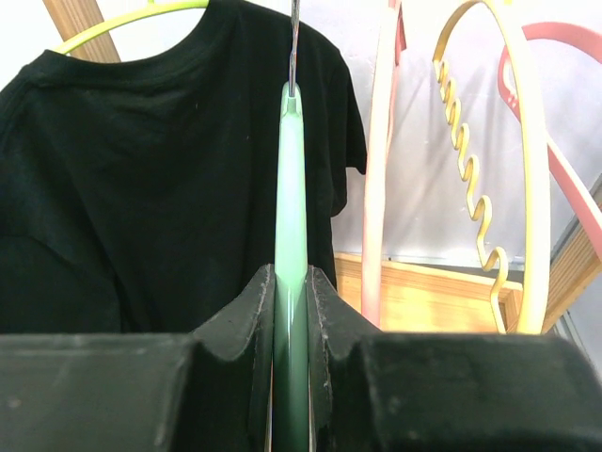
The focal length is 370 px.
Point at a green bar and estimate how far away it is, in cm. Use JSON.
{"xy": [292, 397], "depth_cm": 10.5}
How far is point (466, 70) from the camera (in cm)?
49.8
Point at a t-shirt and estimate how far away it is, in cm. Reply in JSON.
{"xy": [138, 165], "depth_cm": 35.8}
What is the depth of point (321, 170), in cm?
48.7
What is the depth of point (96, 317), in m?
0.391
